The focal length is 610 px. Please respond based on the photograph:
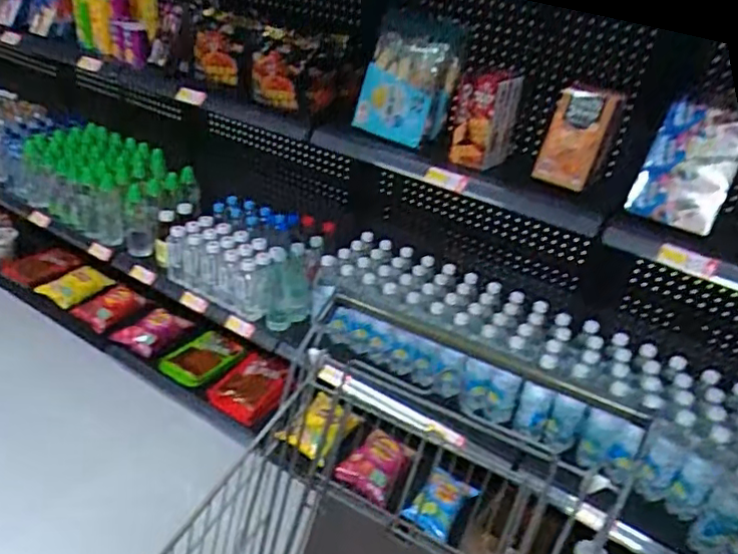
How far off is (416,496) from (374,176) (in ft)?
2.751

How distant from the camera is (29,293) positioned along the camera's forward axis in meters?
2.081

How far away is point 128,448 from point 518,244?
4.619 ft

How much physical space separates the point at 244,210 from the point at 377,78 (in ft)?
1.781

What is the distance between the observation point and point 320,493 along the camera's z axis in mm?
914

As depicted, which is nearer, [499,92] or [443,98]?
[499,92]

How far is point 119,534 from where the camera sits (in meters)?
1.953

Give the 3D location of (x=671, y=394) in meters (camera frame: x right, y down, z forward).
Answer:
(0.618, 0.241, 1.250)

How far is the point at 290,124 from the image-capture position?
1544 millimetres

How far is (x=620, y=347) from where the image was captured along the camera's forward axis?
1.379 meters

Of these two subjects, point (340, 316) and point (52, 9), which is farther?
point (52, 9)

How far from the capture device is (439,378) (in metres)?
1.429

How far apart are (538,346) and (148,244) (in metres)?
1.132

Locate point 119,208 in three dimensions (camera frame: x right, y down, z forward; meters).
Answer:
(-0.725, -0.200, 1.778)

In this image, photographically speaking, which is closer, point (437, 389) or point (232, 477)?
point (232, 477)

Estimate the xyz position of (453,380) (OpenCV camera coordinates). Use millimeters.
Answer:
(198, 242, 1428)

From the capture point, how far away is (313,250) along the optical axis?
1.591 metres

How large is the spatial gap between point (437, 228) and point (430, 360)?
0.355 meters

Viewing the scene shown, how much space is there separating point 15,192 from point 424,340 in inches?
59.61

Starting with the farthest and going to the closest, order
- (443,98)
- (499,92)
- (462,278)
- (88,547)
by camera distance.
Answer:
1. (88,547)
2. (462,278)
3. (443,98)
4. (499,92)

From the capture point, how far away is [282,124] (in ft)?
5.192

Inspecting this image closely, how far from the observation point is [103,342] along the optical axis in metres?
1.983

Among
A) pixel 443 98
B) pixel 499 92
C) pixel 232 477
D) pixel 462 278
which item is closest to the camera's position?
pixel 232 477
